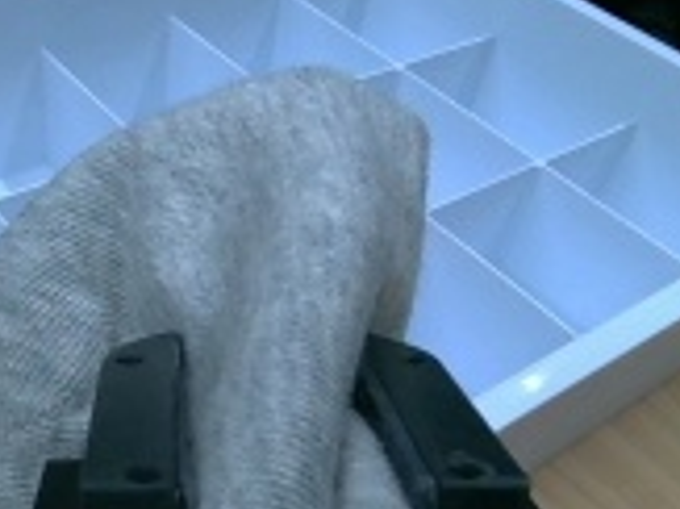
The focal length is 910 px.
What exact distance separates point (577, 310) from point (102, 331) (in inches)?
10.32

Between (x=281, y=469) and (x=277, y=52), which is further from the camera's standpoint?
(x=277, y=52)

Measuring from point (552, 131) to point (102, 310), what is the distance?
1.036ft

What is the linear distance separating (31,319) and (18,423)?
0.013 meters

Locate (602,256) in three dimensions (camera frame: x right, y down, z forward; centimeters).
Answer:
(8.8, 0.2, 33.0)

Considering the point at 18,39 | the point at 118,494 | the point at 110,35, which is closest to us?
the point at 118,494

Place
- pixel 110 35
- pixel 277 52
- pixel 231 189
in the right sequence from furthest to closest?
pixel 277 52 > pixel 110 35 > pixel 231 189

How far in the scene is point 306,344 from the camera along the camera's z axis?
8.3cm

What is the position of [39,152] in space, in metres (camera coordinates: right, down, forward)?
(-0.123, -0.042, 0.362)

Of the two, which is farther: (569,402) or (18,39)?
(18,39)

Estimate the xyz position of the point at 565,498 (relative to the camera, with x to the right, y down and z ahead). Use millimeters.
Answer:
(70, 78, 297)

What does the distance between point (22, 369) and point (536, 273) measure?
270 millimetres

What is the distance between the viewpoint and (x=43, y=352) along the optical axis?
106 millimetres

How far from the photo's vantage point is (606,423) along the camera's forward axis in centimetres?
32.6

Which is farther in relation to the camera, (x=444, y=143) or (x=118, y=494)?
(x=444, y=143)

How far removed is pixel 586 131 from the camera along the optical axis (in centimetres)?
38.7

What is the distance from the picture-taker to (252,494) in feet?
0.235

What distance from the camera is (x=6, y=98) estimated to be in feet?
1.109

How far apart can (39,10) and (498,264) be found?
0.197m

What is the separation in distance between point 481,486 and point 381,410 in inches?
0.61

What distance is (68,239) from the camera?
11.0 cm

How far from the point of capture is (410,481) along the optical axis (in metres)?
0.079

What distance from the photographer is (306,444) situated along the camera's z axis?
0.249 ft
